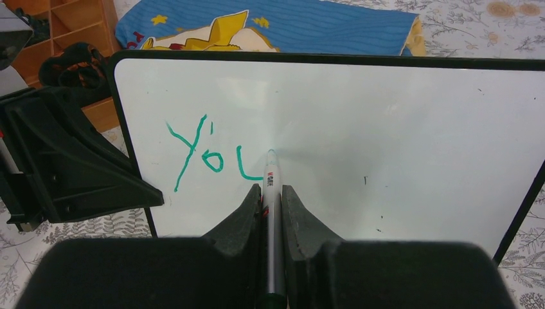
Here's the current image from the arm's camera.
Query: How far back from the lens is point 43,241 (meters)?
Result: It's roughly 0.335 meters from the lens.
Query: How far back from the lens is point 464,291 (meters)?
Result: It's roughly 0.029 meters from the lens.
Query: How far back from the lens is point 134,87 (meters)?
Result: It's roughly 0.200 meters from the lens.
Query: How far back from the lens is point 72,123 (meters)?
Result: It's roughly 0.222 meters from the lens.
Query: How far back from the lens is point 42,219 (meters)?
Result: It's roughly 0.222 meters from the lens.
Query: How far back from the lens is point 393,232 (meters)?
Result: It's roughly 0.222 meters from the lens.
